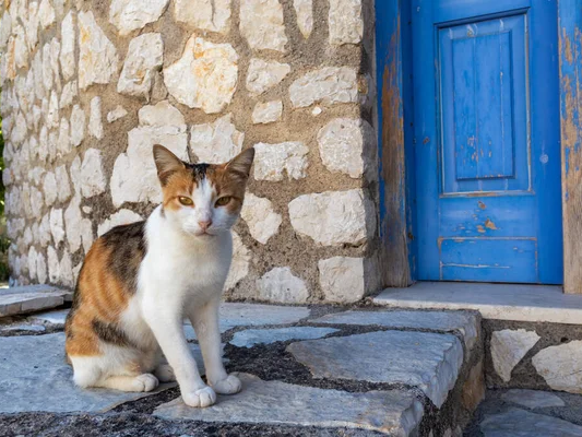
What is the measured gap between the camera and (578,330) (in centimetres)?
206

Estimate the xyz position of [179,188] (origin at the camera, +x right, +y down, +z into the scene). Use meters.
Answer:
(-0.32, -0.09, 1.46)

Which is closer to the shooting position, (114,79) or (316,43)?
(316,43)

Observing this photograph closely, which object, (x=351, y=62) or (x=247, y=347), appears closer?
(x=247, y=347)

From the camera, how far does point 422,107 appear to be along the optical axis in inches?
112

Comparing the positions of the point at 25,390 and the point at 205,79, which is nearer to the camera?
the point at 25,390

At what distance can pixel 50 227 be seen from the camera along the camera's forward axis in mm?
3928

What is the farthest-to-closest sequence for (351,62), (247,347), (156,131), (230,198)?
(156,131)
(351,62)
(247,347)
(230,198)

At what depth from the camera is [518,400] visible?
6.76ft

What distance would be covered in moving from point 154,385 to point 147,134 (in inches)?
72.5

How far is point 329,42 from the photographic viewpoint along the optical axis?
2564 mm

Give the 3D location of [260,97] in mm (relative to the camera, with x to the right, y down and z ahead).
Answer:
(-164, -650, 2737)

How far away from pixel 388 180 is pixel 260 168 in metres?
0.69

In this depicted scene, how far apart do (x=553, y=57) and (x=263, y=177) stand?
161 cm

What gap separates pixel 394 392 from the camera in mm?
1420

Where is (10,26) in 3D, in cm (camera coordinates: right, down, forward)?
(-251, -172, 460)

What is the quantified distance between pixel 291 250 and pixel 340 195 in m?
0.41

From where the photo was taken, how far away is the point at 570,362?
208cm

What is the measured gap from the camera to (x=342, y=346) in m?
1.85

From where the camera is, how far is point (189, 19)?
288 centimetres

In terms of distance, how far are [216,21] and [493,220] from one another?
186cm

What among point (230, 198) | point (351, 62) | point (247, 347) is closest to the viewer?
point (230, 198)

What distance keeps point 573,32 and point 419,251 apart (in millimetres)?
1336
